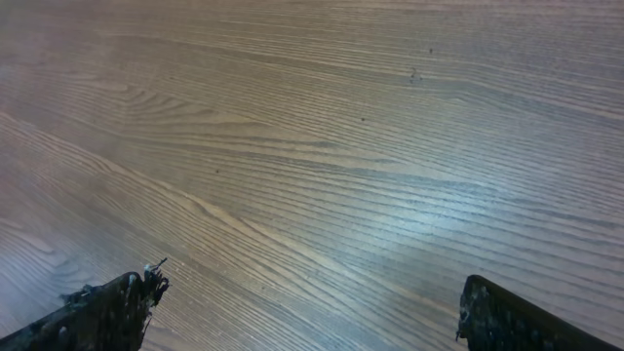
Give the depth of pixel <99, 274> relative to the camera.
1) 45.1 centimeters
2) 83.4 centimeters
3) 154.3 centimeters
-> 1) 45.1 centimeters
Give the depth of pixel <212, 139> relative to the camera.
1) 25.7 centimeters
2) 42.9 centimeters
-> 2) 42.9 centimeters
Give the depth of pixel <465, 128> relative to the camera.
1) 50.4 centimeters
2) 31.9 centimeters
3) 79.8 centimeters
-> 2) 31.9 centimeters
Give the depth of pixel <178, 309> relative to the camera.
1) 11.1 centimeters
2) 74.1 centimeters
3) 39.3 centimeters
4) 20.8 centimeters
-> 3) 39.3 centimeters
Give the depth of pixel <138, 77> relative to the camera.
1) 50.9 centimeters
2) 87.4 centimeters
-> 1) 50.9 centimeters
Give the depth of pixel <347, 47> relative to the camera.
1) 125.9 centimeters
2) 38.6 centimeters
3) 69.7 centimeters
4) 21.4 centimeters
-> 2) 38.6 centimeters
